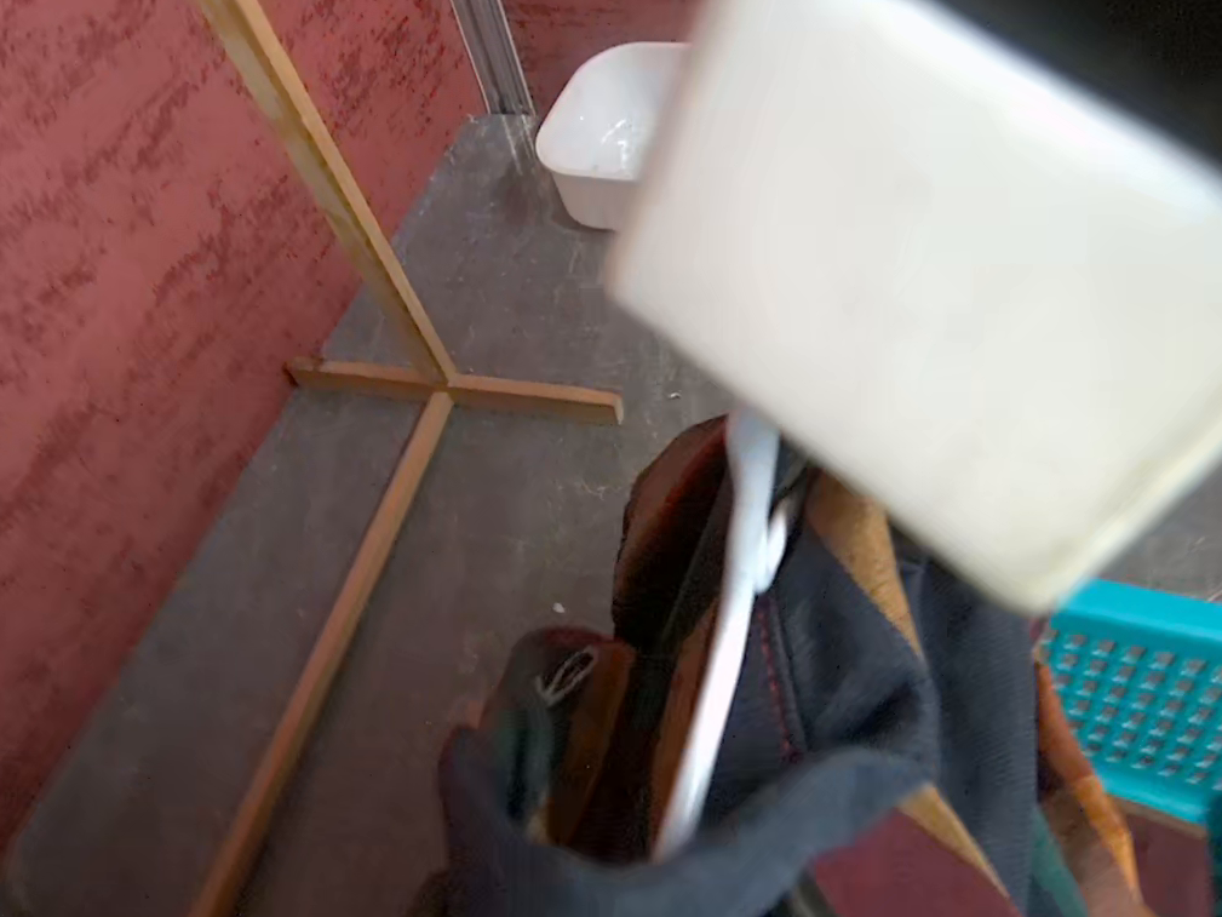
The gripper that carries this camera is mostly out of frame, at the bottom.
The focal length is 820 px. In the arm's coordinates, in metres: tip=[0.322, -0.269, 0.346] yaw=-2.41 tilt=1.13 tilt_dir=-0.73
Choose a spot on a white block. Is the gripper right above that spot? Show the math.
White block: pixel (969, 290)
Where the gripper would land: (614, 904)
Offset right in the image: about 0.033 m
Offset up in the image: about 0.010 m
Image right, in the arm's axes = (cos(yaw), sin(yaw)) = (cos(-2.41), sin(-2.41)) = (-0.744, -0.668)
Image up, in the arm's axes = (-sin(yaw), cos(yaw)) = (0.668, -0.744)
Move = offset right * image right + offset up * image up = 0.033 * (-0.744, -0.668) + 0.010 * (0.668, -0.744) = (-0.018, -0.029) m
Target = tip + move = (0.322, -0.269) + (-0.018, -0.029) = (0.304, -0.298) m
Distance to move = sqrt((-0.018)^2 + (-0.029)^2) = 0.034 m
Lined up (within 0.02 m)? 0.034 >= 0.02, so no
